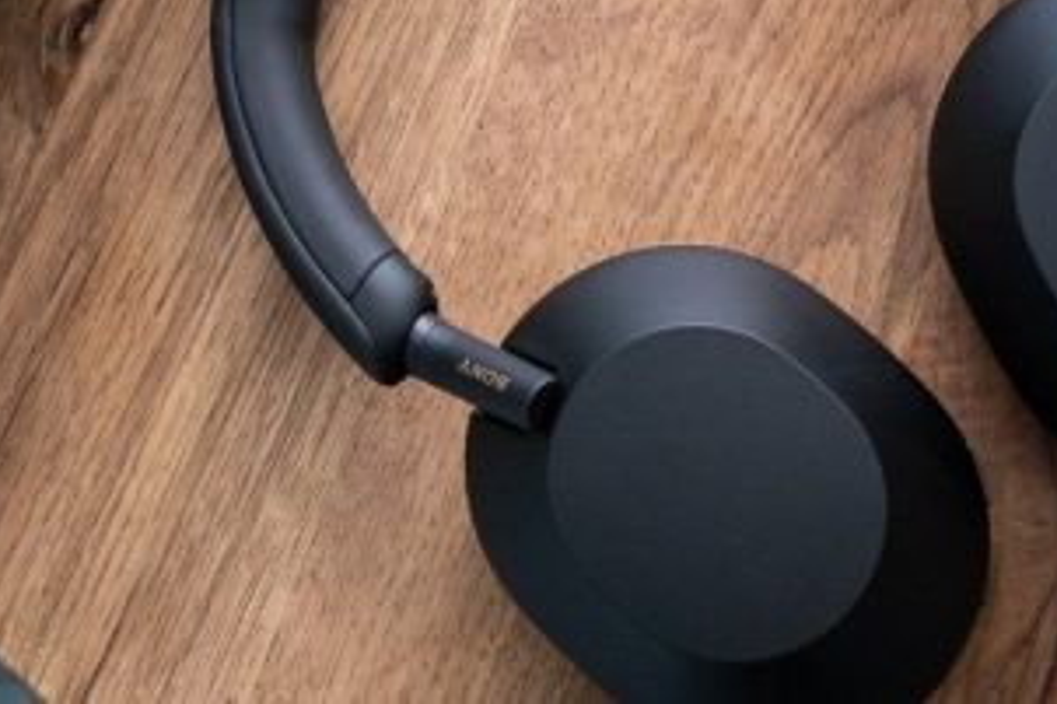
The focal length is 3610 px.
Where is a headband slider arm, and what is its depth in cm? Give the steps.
Pixel: (481, 373)
Edge pixels: (411, 334), (551, 411)
Size in the image = √((551 − 411)² + (411 − 334)²) = 160 px
Actual size ≈ 2.8 cm
Distance = focal length × actual size / size in the image = 3610 × 2.8 / 160 = 63.2 cm
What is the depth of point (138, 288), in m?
0.688
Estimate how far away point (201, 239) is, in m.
0.690
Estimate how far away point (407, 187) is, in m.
0.691
